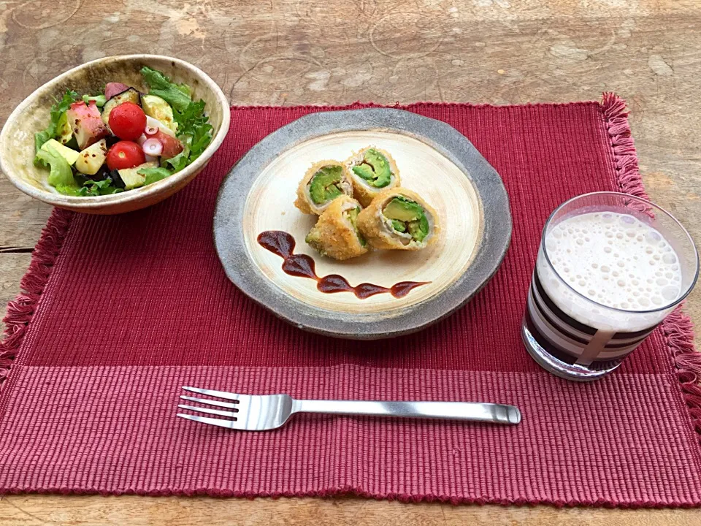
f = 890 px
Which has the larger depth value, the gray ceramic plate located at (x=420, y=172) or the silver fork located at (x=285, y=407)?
The gray ceramic plate
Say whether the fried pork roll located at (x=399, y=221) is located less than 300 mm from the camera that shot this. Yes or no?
No
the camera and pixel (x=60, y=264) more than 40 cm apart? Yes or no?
Yes
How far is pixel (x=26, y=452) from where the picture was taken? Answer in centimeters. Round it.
53 cm
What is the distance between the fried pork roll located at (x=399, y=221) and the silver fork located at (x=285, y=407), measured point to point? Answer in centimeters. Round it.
15 cm
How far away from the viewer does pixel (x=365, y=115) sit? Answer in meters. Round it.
0.66 m
